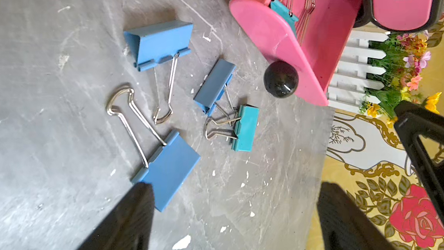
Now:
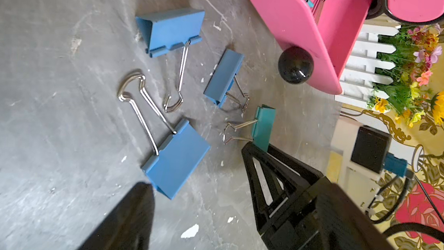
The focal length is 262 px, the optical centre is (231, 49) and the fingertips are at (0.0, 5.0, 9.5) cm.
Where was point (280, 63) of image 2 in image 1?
[266, 77]
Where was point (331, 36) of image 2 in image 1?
[318, 47]
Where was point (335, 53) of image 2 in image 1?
[323, 64]
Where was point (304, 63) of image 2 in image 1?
[288, 77]
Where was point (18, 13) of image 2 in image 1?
[5, 33]
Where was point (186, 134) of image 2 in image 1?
[176, 145]
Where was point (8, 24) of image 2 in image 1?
out of view
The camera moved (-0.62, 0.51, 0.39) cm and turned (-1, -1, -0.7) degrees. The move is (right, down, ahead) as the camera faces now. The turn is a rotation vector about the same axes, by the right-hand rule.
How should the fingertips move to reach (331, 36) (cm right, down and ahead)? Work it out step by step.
Same point in image 1: (318, 47)
Lens distortion: small
With the camera's turn undone = (318, 47) rotated by (1, 1, 0.7) degrees = (323, 43)
Parallax in x = 323 − 331 = -8 px, too small to triangulate
Depth ≈ 30.8 cm
Right of the camera = (x − centre x) × depth / focal length = (331 − 231) × 30.8 / 262 = 11.8 cm
Down from the camera = (y − centre y) × depth / focal length = (36 − 49) × 30.8 / 262 = -1.5 cm
From the fingertips = (right, down, depth) − fingertips = (11.8, -1.5, 30.8) − (0.0, 5.0, 9.5) = (11.8, -6.5, 21.3) cm
Between the fingers? no
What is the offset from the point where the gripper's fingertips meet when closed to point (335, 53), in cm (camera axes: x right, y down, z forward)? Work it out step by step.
Same point in image 1: (323, 64)
Lens distortion: small
With the camera's turn undone = (323, 64) rotated by (1, 1, 0.7) degrees = (328, 61)
Parallax in y = 61 − 53 = 8 px, too small to triangulate
Depth ≈ 30.2 cm
Right of the camera = (x − centre x) × depth / focal length = (335 − 231) × 30.2 / 262 = 12.0 cm
Down from the camera = (y − centre y) × depth / focal length = (53 − 49) × 30.2 / 262 = 0.5 cm
From the fingertips = (right, down, depth) − fingertips = (12.0, 0.5, 30.2) − (0.0, 5.0, 9.5) = (12.0, -4.5, 20.7) cm
Between the fingers? no
